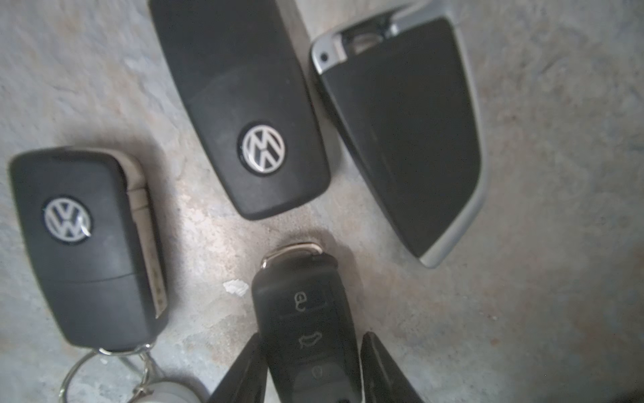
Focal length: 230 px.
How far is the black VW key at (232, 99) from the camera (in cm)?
6.8
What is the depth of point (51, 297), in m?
0.08
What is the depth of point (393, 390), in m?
0.06
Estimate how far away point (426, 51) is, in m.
0.07
